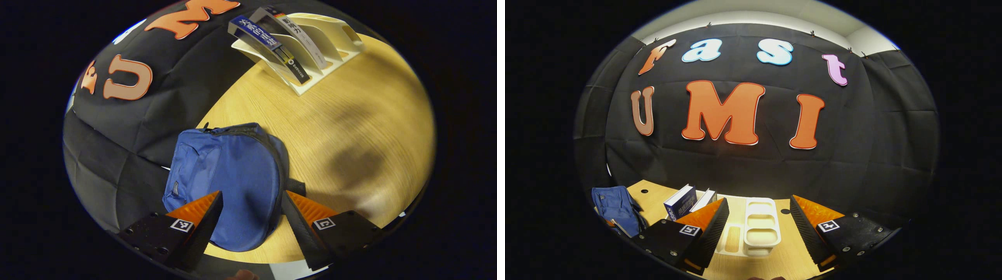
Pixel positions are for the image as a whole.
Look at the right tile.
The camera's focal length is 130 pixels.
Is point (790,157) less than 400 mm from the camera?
no
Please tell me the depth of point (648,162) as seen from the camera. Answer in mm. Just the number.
563
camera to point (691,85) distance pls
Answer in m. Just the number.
0.466
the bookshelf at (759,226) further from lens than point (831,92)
no
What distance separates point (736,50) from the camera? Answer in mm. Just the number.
468
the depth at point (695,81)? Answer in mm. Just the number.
464
